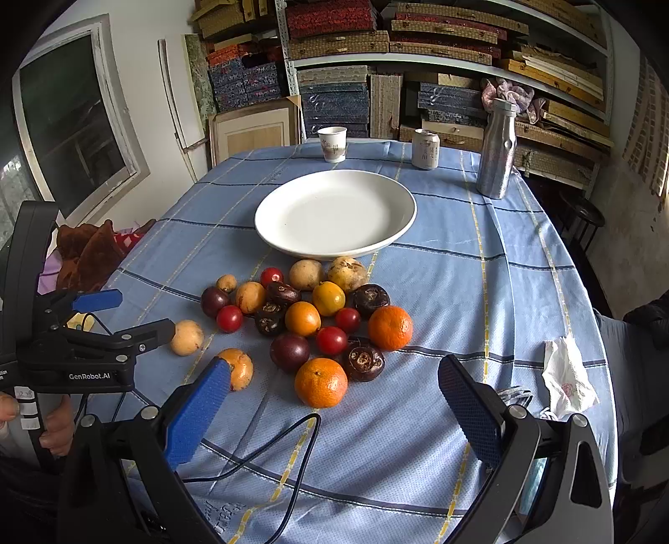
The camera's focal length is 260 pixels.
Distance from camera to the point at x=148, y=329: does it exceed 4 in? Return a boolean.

true

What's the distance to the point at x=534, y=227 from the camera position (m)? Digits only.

0.36

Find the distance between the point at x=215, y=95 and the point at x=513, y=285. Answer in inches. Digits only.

76

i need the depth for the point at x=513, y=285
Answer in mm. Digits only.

295

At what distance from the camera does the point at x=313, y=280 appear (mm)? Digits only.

307

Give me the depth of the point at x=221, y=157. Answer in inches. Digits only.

55

